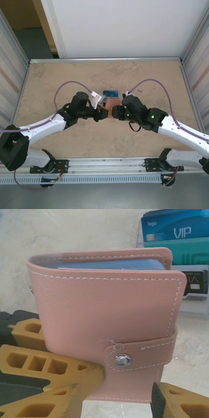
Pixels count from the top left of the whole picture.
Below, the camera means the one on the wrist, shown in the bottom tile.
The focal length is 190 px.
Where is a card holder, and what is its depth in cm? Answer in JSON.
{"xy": [104, 310], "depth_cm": 9.6}
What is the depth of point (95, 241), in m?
0.386
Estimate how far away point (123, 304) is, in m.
0.094
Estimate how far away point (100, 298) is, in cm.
9.3
